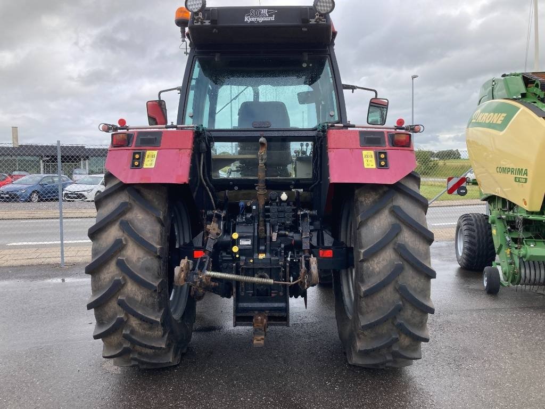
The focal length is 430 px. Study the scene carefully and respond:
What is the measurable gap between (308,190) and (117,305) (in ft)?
5.79

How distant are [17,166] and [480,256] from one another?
51.4 ft

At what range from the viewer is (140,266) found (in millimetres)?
2865

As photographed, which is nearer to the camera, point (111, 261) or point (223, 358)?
point (111, 261)

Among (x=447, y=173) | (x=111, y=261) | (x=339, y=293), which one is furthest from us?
(x=447, y=173)

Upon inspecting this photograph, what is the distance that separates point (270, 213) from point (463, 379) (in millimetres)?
1937

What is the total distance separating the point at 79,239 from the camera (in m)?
10.6

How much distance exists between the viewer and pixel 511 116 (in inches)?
198

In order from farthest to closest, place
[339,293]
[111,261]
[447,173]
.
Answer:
[447,173] > [339,293] > [111,261]

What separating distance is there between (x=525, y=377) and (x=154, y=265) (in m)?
2.91

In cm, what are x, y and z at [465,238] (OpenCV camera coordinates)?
(302, 54, 669)

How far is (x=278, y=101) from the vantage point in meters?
3.81

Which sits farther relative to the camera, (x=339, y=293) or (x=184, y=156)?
(x=339, y=293)

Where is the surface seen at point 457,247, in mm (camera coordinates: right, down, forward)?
(3115, 721, 7199)

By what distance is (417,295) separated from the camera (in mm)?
2857

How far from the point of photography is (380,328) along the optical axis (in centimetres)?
290

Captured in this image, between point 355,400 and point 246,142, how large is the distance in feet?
6.92

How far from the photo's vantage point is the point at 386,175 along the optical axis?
2.87 m

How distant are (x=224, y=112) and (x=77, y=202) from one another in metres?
16.1

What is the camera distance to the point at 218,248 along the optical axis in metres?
3.44

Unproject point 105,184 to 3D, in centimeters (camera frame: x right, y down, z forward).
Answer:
(-122, -15, 313)

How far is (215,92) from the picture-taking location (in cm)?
388

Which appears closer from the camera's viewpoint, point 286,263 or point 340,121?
point 286,263
